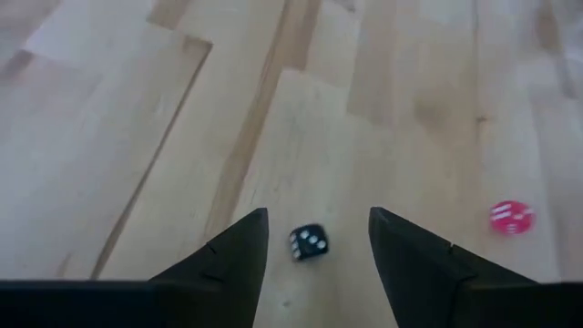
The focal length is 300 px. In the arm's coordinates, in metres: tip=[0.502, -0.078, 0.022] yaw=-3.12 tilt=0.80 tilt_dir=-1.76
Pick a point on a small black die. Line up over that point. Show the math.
Small black die: pixel (309, 242)
Where the gripper would land: (304, 232)
Gap right in the image: about 0.002 m
Gap up in the image: about -0.005 m
Image right, in the arm's axes = (cos(yaw), sin(yaw)) = (cos(-3.12), sin(-3.12)) = (-1.000, -0.022)
Image up, in the arm's axes = (-sin(yaw), cos(yaw)) = (0.022, -1.000)
Move = gap right * image right + gap up * image up = 0.002 * (-1.000, -0.022) + (-0.005) * (0.022, -1.000) = (-0.002, 0.005) m
Target = tip + move = (0.502, -0.078) + (-0.002, 0.005) = (0.500, -0.073) m
Length of the move = sqrt((-0.002)^2 + 0.005^2) = 0.005 m
Lined up to begin with (within 0.02 m)? 0.005 < 0.02, so yes
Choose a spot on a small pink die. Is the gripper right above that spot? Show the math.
Small pink die: pixel (508, 217)
Where the gripper would land: (304, 232)
Gap right in the image: about 0.115 m
Gap up in the image: about 0.013 m
Image right, in the arm's axes = (cos(yaw), sin(yaw)) = (cos(-3.12), sin(-3.12)) = (-1.000, -0.022)
Image up, in the arm's axes = (-sin(yaw), cos(yaw)) = (0.022, -1.000)
Move = gap right * image right + gap up * image up = 0.115 * (-1.000, -0.022) + 0.013 * (0.022, -1.000) = (-0.115, -0.016) m
Target = tip + move = (0.502, -0.078) + (-0.115, -0.016) = (0.387, -0.094) m
Length of the move = sqrt((-0.115)^2 + (-0.016)^2) = 0.116 m
Lined up (within 0.02 m)? 0.116 >= 0.02, so no
